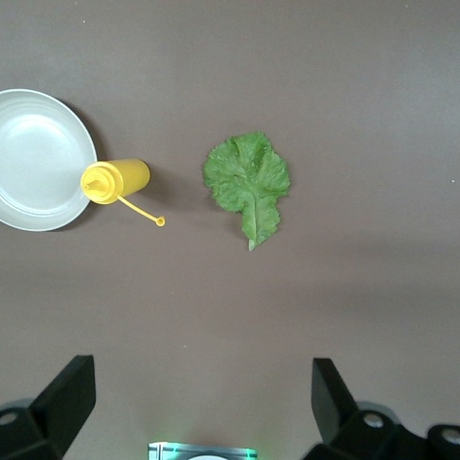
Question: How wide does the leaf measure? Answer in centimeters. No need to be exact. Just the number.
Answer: 11

